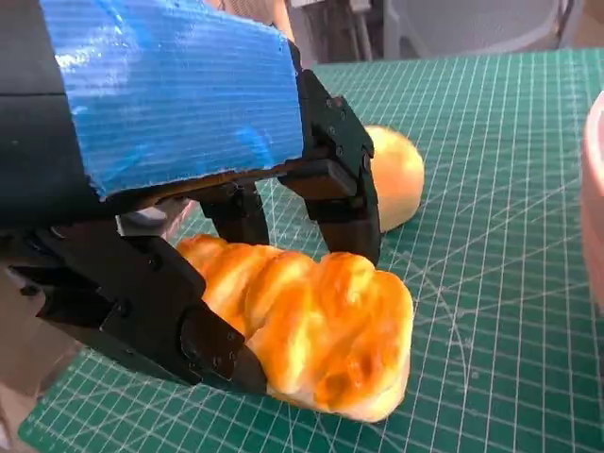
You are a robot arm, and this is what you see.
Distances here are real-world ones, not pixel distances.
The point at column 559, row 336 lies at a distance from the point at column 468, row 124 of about 7.3 in.
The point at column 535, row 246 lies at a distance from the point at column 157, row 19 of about 8.4 in.
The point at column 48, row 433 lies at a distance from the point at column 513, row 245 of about 10.6 in.
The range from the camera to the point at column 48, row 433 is 7.5 in.
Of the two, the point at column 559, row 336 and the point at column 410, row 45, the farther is the point at column 410, row 45.
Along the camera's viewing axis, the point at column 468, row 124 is 11.6 in out.
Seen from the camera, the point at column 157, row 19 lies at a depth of 2.2 in.
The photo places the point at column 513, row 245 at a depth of 8.1 in.
